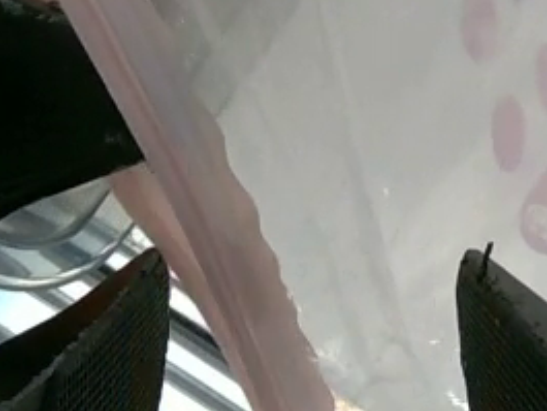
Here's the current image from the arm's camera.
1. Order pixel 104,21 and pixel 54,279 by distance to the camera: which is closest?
Pixel 104,21
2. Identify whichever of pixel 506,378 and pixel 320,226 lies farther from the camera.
Pixel 320,226
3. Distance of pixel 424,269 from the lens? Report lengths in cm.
~39.3 centimeters
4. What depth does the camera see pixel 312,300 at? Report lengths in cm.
~38.9 centimeters
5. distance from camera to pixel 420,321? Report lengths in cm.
~39.5 centimeters
